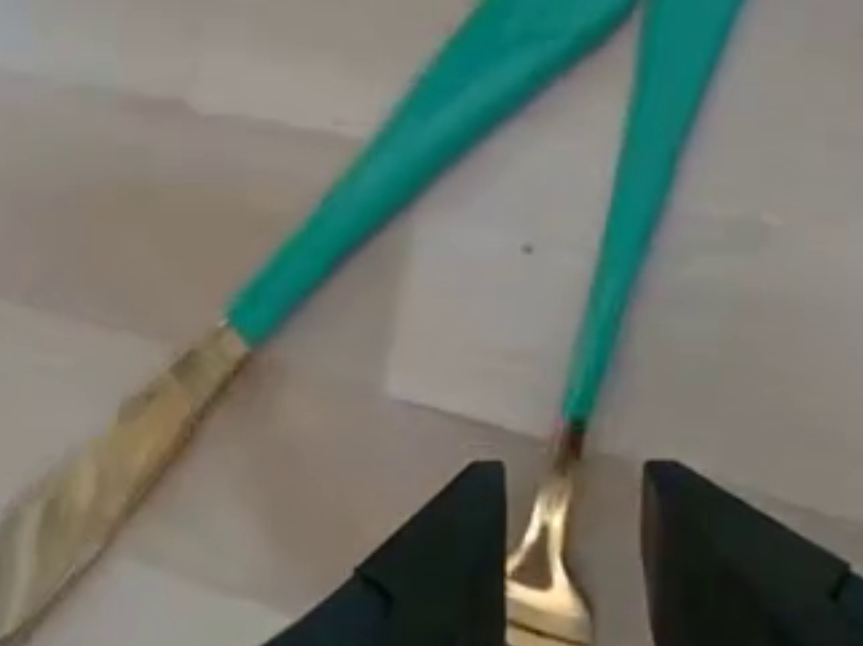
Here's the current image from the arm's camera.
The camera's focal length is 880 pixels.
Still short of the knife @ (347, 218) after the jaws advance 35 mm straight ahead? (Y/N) Y
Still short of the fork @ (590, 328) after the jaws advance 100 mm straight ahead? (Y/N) N
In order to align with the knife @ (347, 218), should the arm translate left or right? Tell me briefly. For alignment with the knife @ (347, 218), the direction of travel is left.
